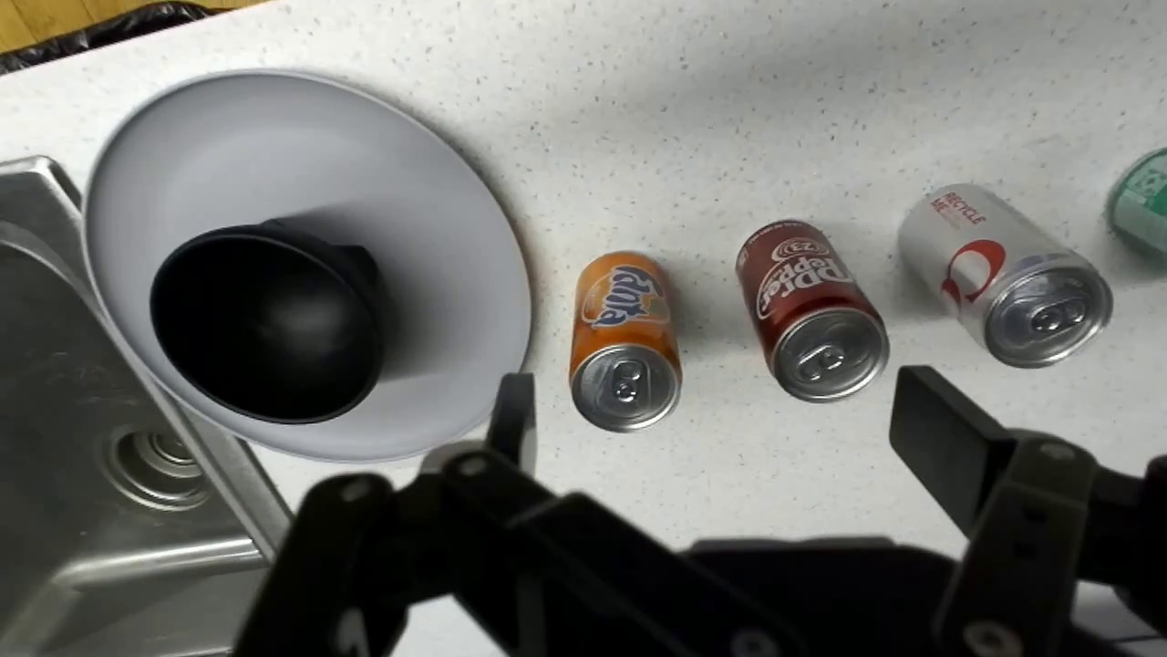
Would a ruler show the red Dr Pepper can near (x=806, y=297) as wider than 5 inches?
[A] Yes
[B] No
[B]
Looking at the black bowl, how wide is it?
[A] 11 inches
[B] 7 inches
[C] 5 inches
[C]
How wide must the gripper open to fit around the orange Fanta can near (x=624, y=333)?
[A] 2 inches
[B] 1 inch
[A]
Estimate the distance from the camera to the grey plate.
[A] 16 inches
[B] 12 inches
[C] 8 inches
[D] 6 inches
[A]
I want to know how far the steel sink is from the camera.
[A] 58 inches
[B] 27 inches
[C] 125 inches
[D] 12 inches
[B]
